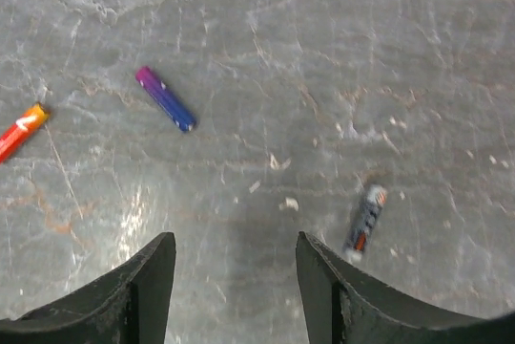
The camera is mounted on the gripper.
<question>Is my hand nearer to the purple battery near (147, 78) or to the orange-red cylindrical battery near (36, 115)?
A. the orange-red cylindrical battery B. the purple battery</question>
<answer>B</answer>
